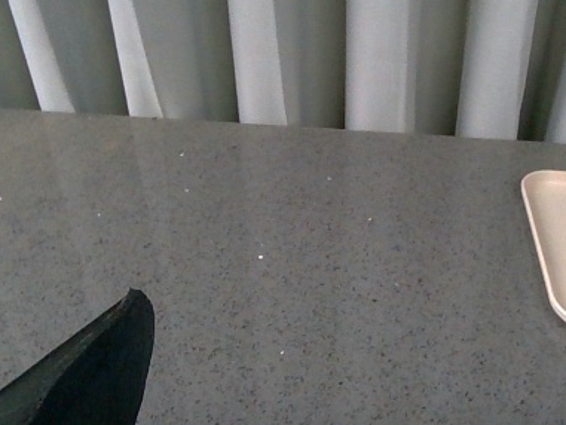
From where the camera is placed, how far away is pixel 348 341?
414 mm

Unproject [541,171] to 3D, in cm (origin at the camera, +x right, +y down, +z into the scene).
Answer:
(26.1, -4.1, 57.6)

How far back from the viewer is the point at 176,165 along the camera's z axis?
637 mm

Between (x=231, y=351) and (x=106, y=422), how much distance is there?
1.083 ft

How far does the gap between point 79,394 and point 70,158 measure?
0.618m

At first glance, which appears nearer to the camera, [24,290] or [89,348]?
[89,348]

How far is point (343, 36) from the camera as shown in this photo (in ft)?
2.173

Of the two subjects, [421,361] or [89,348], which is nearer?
[89,348]

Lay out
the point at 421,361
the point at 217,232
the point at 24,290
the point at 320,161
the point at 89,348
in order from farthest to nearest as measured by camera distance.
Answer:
1. the point at 320,161
2. the point at 217,232
3. the point at 24,290
4. the point at 421,361
5. the point at 89,348

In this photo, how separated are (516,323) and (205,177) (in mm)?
335

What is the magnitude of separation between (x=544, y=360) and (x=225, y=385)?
0.213 metres

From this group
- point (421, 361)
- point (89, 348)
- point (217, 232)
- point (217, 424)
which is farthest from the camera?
point (217, 232)

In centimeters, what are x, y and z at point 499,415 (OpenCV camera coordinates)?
(13.3, 12.4, 35.6)

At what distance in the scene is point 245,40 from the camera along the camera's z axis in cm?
65.4

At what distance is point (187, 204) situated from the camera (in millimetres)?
571

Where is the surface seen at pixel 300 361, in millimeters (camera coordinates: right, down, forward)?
(12, 99, 400)

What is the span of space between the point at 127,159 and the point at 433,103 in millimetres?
355

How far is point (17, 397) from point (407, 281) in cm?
40.9

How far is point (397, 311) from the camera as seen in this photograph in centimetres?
43.6

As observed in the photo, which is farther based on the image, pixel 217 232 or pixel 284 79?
pixel 284 79

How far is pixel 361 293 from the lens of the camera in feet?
1.487

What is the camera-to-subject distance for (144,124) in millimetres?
725

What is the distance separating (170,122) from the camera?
0.728 m
